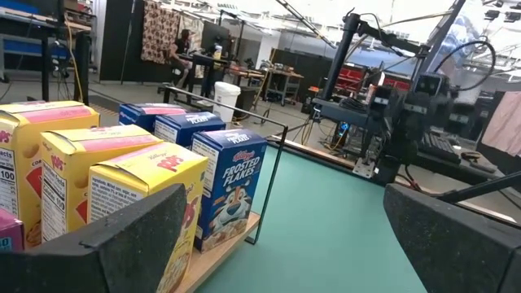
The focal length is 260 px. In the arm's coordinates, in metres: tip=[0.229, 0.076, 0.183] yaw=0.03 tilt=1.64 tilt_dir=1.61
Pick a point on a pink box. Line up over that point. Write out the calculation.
Pink box: pixel (15, 228)
Spot straight below the gripper: below the image
Error right in the image ≈ -0.100 m
Error up in the image ≈ -0.011 m (as if seen from straight overhead; perspective puts the point's pixel above the landing spot)
Image right, in the arm's axes = (cos(yaw), sin(yaw)) = (cos(0.03), sin(0.03)) = (1.000, 0.030)
Image up, in the arm's axes = (-sin(yaw), cos(yaw)) = (-0.030, 1.000)
Move = error right × image right + error up × image up = -0.100 × (1.000, 0.030) + (-0.011) × (-0.030, 1.000) = (-0.100, -0.014) m
Goal = tip + move = (0.229, 0.076) + (-0.100, -0.014) = (0.129, 0.062) m
Length of the move = √((-0.100)² + (-0.014)²) = 0.101 m
Already lined up (within 0.02 m)? 0.101 ≥ 0.02, so no
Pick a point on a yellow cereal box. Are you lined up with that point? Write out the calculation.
Yellow cereal box: pixel (28, 119)
Spot straight below the gripper: below the image
Error right in the image ≈ -0.179 m
Error up in the image ≈ 0.088 m
Image right, in the arm's axes = (cos(yaw), sin(yaw)) = (cos(0.03), sin(0.03)) = (1.000, 0.030)
Image up, in the arm's axes = (-sin(yaw), cos(yaw)) = (-0.030, 1.000)
Move = error right × image right + error up × image up = -0.179 × (1.000, 0.030) + 0.088 × (-0.030, 1.000) = (-0.182, 0.083) m
Goal = tip + move = (0.229, 0.076) + (-0.182, 0.083) = (0.047, 0.159) m
Length of the move = √((-0.182)² + 0.083²) = 0.200 m
Lined up (within 0.02 m)? 0.200 ≥ 0.02, so no
